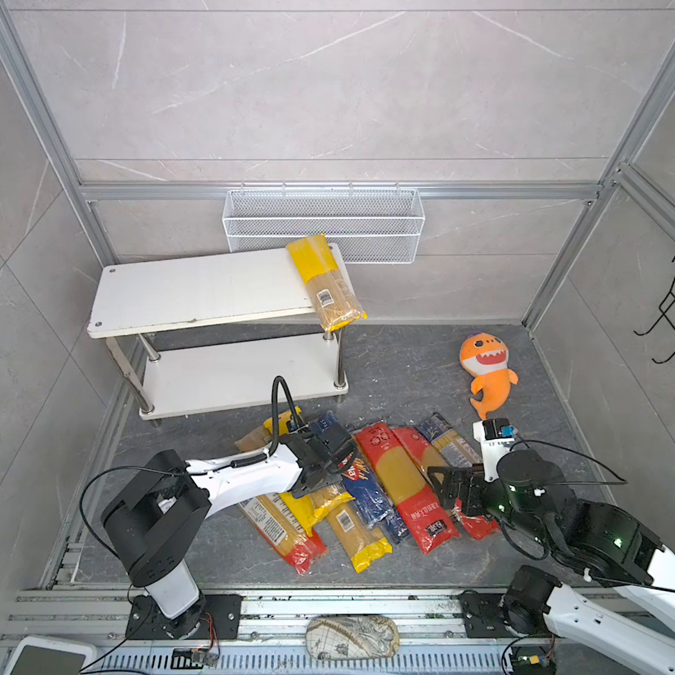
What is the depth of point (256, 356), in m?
1.08
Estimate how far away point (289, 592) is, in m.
0.78
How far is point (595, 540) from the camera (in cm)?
46.6
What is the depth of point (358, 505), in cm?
82.9
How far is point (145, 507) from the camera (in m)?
0.48
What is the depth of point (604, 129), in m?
0.86
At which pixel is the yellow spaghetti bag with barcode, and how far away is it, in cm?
(335, 305), 73.0 cm
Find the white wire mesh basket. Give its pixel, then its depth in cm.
(387, 233), 89.9 cm
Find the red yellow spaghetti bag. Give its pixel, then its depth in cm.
(427, 518), 80.7 cm
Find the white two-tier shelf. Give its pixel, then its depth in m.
(213, 335), 1.210 m
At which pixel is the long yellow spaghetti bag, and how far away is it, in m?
(364, 544), 0.808 m
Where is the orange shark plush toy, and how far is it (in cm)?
(484, 356), 104.6 cm
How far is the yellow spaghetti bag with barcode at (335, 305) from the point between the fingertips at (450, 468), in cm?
34.9
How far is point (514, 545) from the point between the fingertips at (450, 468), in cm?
14.9
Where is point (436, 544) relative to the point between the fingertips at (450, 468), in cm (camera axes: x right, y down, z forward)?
-0.3, 16.4, 7.2
